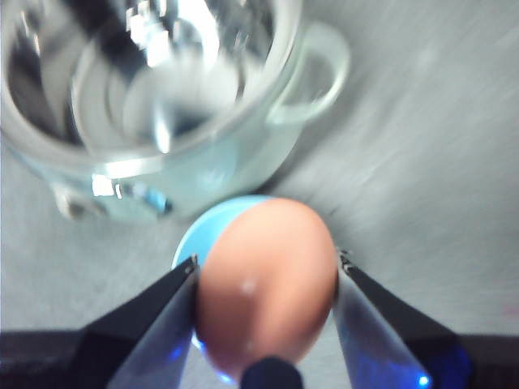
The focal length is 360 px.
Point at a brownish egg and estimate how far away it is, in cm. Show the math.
Position in the image: (268, 285)
Edges: (204, 264), (327, 316)
Size in the image = sqrt((327 - 204)**2 + (316 - 264)**2) = 134 px
Physical size ~ 4.2 cm
Depth = focal length * physical size / size in the image = 360 * 4.2 / 134 = 11.3 cm
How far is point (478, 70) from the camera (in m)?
0.356
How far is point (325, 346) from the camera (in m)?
0.299
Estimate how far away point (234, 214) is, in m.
0.290
